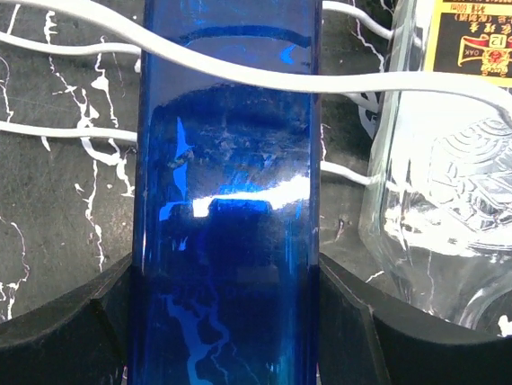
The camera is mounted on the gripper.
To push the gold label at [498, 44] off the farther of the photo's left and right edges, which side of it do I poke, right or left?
right
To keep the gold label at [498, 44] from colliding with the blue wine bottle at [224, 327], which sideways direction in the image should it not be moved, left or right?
left
